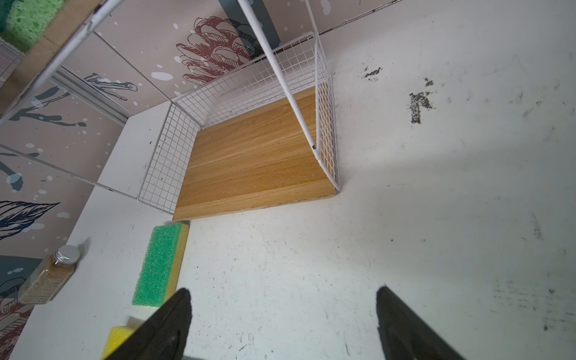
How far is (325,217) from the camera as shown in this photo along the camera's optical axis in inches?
10.48

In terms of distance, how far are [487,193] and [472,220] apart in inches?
1.18

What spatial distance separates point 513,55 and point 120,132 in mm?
1003

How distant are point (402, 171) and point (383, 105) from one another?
9.9cm

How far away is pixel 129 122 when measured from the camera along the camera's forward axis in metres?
0.694

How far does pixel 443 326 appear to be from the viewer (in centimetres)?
18.3

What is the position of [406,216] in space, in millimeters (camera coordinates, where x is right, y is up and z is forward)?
(126, -36, 228)

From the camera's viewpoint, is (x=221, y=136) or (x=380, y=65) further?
(x=221, y=136)

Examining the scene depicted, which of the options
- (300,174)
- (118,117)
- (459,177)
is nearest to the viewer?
(459,177)

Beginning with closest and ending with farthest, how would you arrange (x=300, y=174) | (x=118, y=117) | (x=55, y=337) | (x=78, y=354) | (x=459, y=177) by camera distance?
(x=459, y=177), (x=300, y=174), (x=78, y=354), (x=55, y=337), (x=118, y=117)

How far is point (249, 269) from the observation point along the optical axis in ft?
0.926

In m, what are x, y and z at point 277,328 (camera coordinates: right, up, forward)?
(-0.012, -0.156, 0.239)

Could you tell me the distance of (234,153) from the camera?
0.370 metres

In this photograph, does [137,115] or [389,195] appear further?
[137,115]

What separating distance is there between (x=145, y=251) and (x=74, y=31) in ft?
1.228

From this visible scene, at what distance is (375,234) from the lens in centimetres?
23.3

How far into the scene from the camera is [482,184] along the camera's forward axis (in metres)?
0.210

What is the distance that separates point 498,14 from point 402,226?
11.54 inches

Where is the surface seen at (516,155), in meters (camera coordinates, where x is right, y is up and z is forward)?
(0.221, 0.023, 0.208)

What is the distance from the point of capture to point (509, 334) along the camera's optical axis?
0.543 ft

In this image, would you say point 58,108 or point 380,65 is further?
point 58,108

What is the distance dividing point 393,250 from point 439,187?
0.079 metres

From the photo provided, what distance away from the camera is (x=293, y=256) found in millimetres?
264
